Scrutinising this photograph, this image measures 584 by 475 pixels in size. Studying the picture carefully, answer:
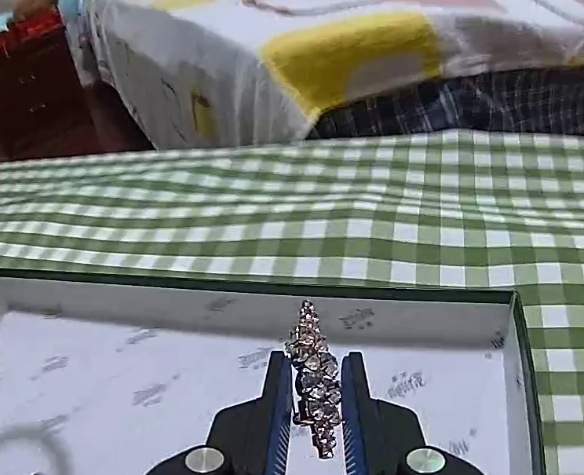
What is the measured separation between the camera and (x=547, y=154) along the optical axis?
1.267 feet

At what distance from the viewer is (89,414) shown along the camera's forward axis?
9.08 inches

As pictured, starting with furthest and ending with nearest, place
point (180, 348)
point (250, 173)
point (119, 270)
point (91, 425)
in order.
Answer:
1. point (250, 173)
2. point (119, 270)
3. point (180, 348)
4. point (91, 425)

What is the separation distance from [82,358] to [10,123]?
81.40 inches

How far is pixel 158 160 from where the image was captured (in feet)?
1.625

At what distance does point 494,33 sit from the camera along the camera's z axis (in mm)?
576

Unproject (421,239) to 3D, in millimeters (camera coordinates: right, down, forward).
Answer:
(79, 1, 290)

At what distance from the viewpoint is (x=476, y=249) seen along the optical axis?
27.8 centimetres

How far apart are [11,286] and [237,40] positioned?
369 mm

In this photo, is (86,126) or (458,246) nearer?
(458,246)

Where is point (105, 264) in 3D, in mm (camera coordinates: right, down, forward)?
(-137, 19, 338)

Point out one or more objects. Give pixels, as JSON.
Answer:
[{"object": "sparkly silver chain", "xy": [313, 369]}]

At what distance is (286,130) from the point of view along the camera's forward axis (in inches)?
19.12

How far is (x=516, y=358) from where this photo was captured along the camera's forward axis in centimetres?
19.6

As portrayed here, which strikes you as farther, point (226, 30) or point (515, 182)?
point (226, 30)

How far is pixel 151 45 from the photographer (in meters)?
0.864

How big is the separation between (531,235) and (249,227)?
0.187 meters

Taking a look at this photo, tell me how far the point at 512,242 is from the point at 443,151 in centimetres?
15.7
